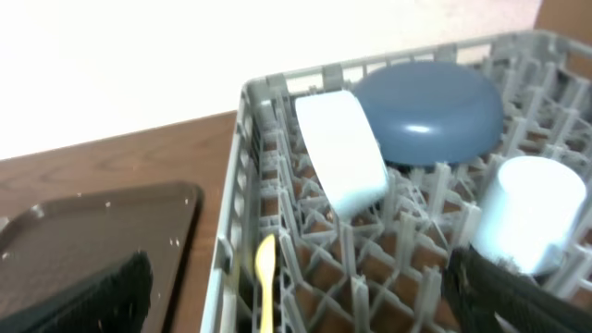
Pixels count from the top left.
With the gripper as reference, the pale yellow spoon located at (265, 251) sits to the left.
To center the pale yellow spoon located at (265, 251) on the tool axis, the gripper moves 1 inch left and 5 inches down.
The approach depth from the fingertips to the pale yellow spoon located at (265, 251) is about 7 inches.
